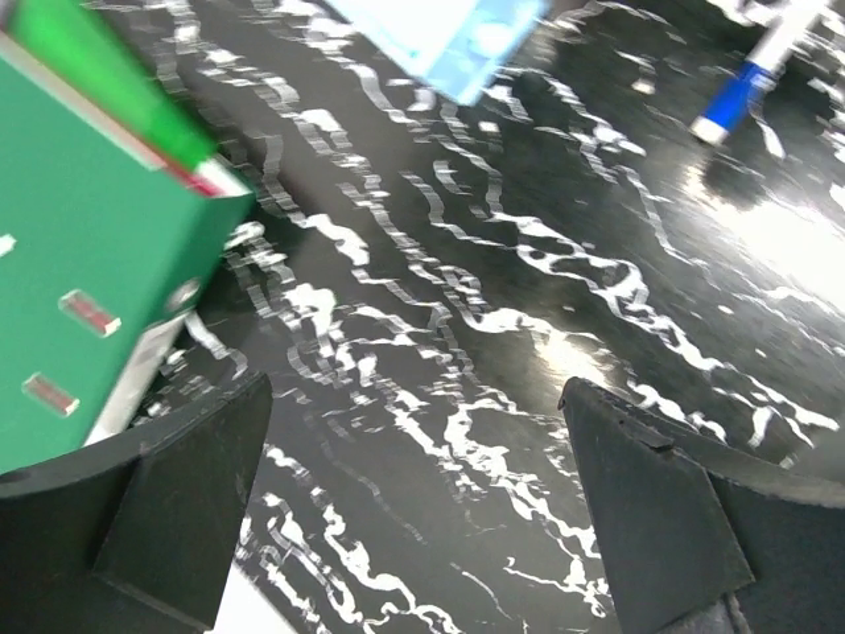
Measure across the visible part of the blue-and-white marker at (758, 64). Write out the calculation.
True size ≈ 1.8 cm
Edges: (749, 57), (776, 78)
Size in the image = √((776 − 749)² + (78 − 57)²) = 34 px
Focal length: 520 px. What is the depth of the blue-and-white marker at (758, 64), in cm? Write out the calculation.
Distance from the camera = focal length × true size ÷ size in the image = 520 × 1.8 ÷ 34 = 27.5 cm
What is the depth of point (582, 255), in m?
0.312
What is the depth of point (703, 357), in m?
0.295
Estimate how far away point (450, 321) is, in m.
0.347
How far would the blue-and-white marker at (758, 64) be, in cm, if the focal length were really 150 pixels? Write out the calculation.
Distance from the camera = focal length × true size ÷ size in the image = 150 × 1.8 ÷ 34 = 7.9 cm
